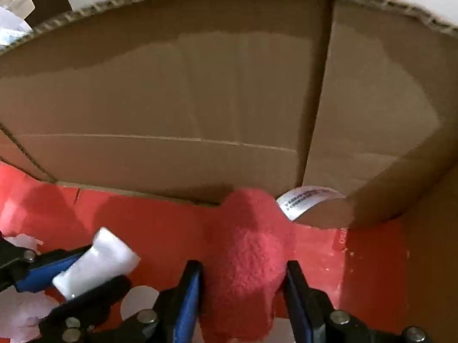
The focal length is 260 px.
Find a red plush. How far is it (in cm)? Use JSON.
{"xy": [252, 233], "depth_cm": 11.0}
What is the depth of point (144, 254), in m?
0.162
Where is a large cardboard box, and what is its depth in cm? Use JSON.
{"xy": [199, 91], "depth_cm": 8.6}
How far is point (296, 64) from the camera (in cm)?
6.8
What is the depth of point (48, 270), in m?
0.109
